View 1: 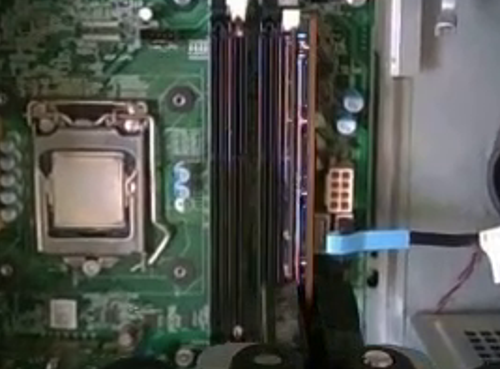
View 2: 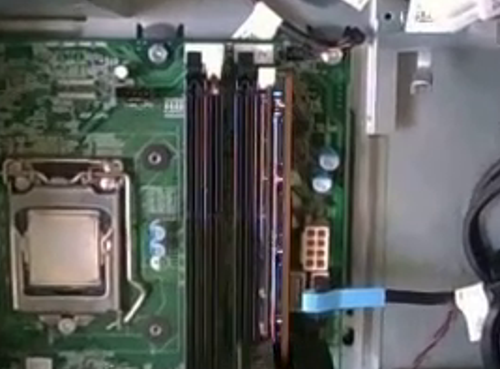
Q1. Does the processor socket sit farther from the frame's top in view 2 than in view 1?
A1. Yes.

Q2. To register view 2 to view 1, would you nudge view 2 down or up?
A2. Up.

